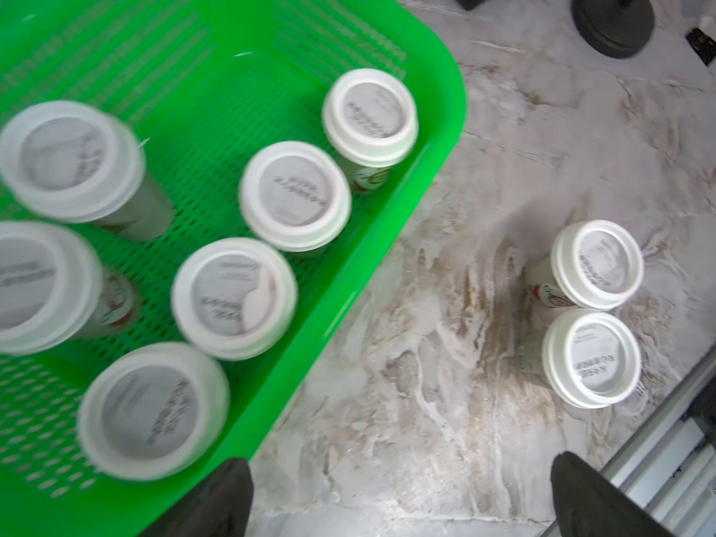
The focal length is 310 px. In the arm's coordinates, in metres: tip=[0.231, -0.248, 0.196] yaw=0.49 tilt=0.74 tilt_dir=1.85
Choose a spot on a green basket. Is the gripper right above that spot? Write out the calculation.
Green basket: at (216, 75)
Going straight down, the gripper lands at: (360, 410)
Gap right in the picture: about -0.145 m
Gap up in the picture: about 0.288 m
Picture right, in the arm's axes = (cos(yaw), sin(yaw)) = (cos(0.49), sin(0.49)) = (0.882, 0.471)
Picture up, in the arm's axes = (-sin(yaw), cos(yaw)) = (-0.471, 0.882)
Move = gap right * picture right + gap up * picture up = -0.145 * (0.882, 0.471) + 0.288 * (-0.471, 0.882) = (-0.264, 0.186) m
Goal = tip + move = (0.231, -0.248) + (-0.264, 0.186) = (-0.033, -0.062) m
Length of the move = sqrt((-0.264)^2 + 0.186^2) = 0.323 m
Lined up (within 0.02 m)? 0.323 >= 0.02, so no
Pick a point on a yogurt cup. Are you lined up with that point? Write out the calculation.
Yogurt cup: at (70, 162)
Going straight down, the gripper lands at: (360, 410)
Gap right in the picture: about -0.191 m
Gap up in the picture: about 0.150 m
Picture right, in the arm's axes = (cos(yaw), sin(yaw)) = (cos(0.49), sin(0.49)) = (0.882, 0.471)
Picture up, in the arm's axes = (-sin(yaw), cos(yaw)) = (-0.471, 0.882)
Move = gap right * picture right + gap up * picture up = -0.191 * (0.882, 0.471) + 0.150 * (-0.471, 0.882) = (-0.239, 0.042) m
Goal = tip + move = (0.231, -0.248) + (-0.239, 0.042) = (-0.008, -0.206) m
Length of the move = sqrt((-0.239)^2 + 0.042^2) = 0.243 m
Lined up (within 0.02 m)? 0.243 >= 0.02, so no
